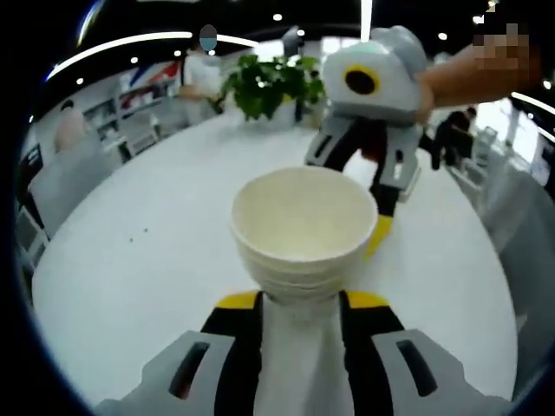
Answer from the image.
shallower of the surface at (310, 244) and the surface at (234, 173): the surface at (310, 244)
shallower of the surface at (217, 173) and the surface at (319, 242): the surface at (319, 242)
the surface at (254, 214) distance to camera: 0.112 m
the surface at (208, 238)/the surface at (158, 196) farther from lens: the surface at (158, 196)
point-to-point distance the surface at (319, 242)–the surface at (208, 238): 0.164 m
Euclidean distance the surface at (254, 214) to the surface at (310, 244): 0.045 m
